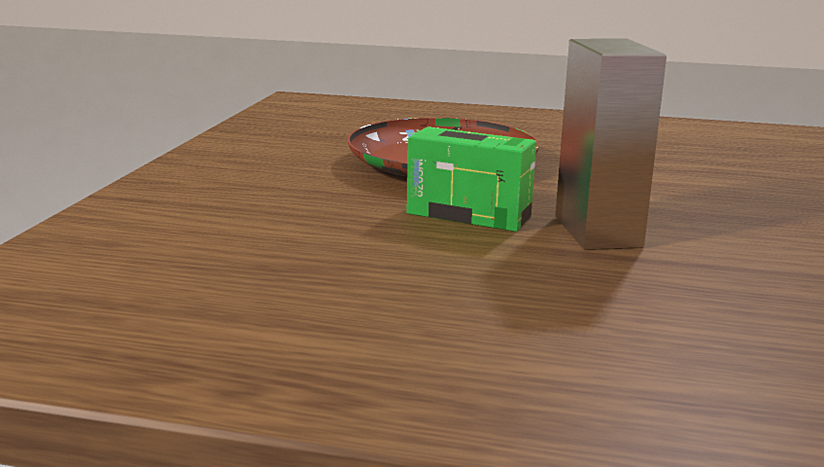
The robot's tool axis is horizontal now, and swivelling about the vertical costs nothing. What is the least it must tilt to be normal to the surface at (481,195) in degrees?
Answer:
0
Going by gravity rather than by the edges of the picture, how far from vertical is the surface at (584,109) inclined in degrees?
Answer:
0
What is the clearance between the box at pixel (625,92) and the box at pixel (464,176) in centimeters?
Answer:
1.4
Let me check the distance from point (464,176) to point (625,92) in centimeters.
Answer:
10.4
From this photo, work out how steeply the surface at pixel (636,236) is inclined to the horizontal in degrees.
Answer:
90
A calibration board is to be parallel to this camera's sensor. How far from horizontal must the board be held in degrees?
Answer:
69
